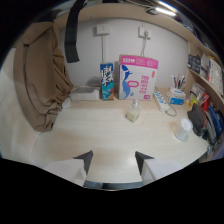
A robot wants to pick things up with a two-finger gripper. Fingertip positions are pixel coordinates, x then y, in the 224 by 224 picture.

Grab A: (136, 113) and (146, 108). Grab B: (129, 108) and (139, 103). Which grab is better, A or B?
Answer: B

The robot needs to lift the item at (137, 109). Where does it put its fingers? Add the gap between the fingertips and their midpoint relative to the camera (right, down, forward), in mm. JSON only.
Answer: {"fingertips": [[129, 102], [141, 109]], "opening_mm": 70, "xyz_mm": [106, -30, 383]}

